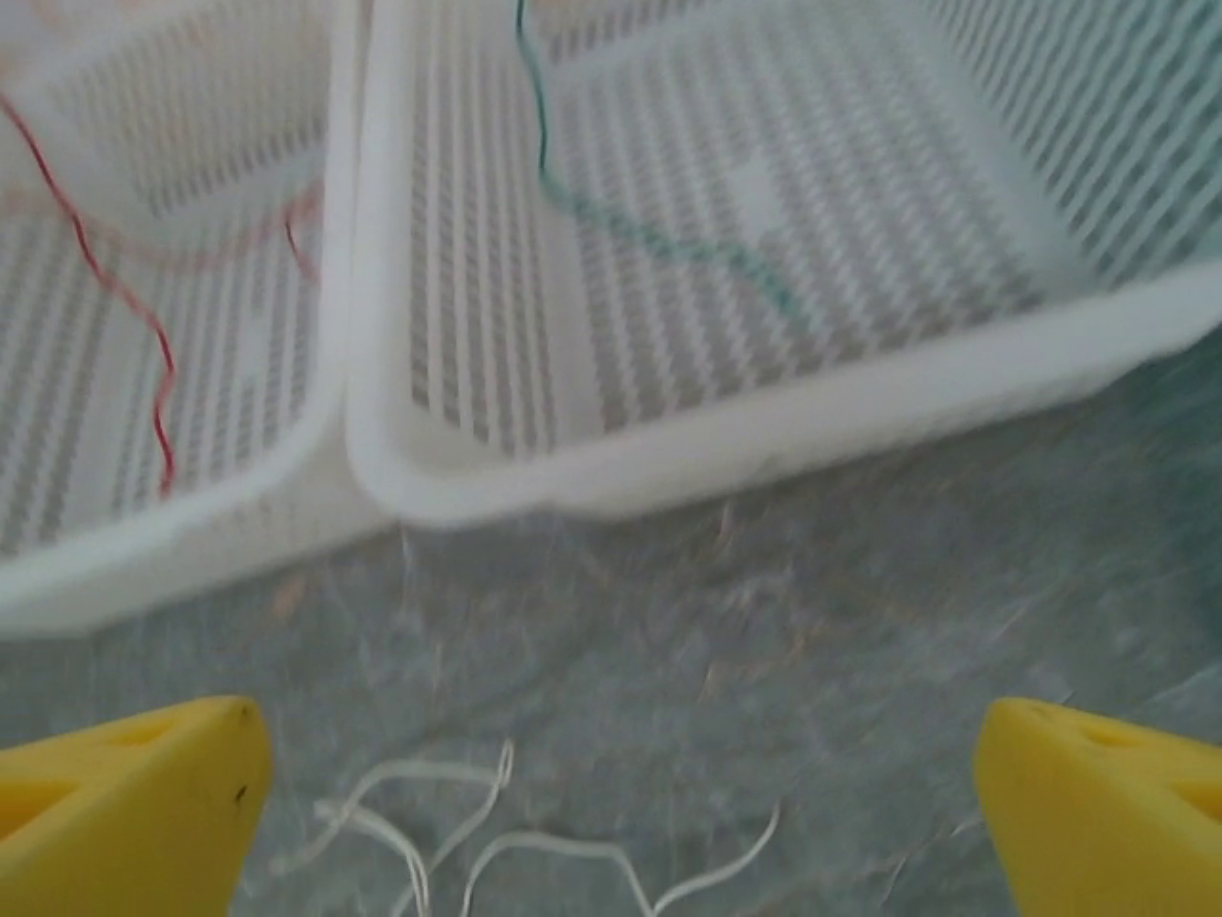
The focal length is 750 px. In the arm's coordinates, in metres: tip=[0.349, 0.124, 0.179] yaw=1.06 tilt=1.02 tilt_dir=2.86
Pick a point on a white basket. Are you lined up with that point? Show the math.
White basket: pixel (978, 186)
Going straight down, the gripper lands at: (805, 819)
Gap right in the image ≈ 0.099 m
Gap up in the image ≈ 0.225 m
Image right, in the arm's axes = (cos(yaw), sin(yaw)) = (cos(1.06), sin(1.06)) = (0.489, 0.872)
Image up, in the arm's axes = (-sin(yaw), cos(yaw)) = (-0.872, 0.489)
Move = gap right × image right + gap up × image up = 0.099 × (0.489, 0.872) + 0.225 × (-0.872, 0.489) = (-0.148, 0.196) m
New position = tip + move = (0.349, 0.124) + (-0.148, 0.196) = (0.201, 0.320) m
Length of the move = √((-0.148)² + 0.196²) = 0.246 m
Lined up (within 0.02 m)? 0.246 ≥ 0.02, so no
